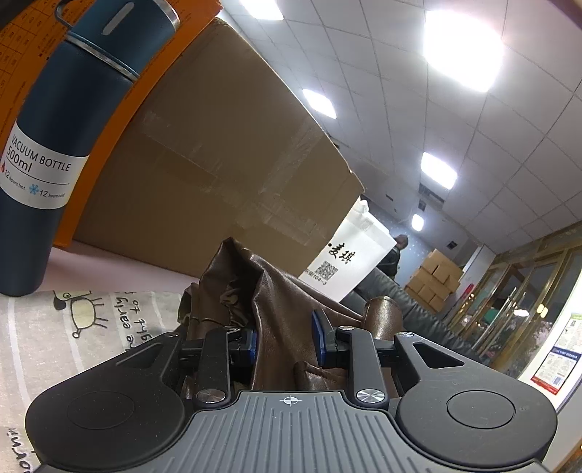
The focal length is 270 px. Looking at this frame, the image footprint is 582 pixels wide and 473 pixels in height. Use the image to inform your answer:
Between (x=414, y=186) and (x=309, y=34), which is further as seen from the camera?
(x=414, y=186)

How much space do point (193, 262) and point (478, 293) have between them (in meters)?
4.486

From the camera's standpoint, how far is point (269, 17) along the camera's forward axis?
2440 millimetres

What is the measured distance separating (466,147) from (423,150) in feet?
2.595

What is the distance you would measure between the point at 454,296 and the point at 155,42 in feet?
15.041

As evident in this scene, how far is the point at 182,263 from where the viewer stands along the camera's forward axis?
32.8 cm

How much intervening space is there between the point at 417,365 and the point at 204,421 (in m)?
0.062

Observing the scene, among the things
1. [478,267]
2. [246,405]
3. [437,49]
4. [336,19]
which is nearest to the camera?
[246,405]

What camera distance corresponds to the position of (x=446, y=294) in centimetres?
317.5

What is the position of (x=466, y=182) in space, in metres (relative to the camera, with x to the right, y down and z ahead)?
(2.221, -0.883, 2.923)

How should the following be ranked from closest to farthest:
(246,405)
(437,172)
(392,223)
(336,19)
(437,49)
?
1. (246,405)
2. (437,49)
3. (336,19)
4. (437,172)
5. (392,223)

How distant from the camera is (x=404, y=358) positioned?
0.079m

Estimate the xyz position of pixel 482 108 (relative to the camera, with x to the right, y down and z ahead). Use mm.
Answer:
(1640, -1236, 1693)

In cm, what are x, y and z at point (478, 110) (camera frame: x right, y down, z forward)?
(163.8, -124.5, 175.4)

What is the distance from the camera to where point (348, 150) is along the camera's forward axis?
16.176 feet

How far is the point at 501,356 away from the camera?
2.046 meters

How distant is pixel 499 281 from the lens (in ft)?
9.964

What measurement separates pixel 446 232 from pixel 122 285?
535.7cm

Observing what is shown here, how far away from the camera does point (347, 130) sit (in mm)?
4262

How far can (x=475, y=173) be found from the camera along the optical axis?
2593 millimetres

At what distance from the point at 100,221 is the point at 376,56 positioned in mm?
2898
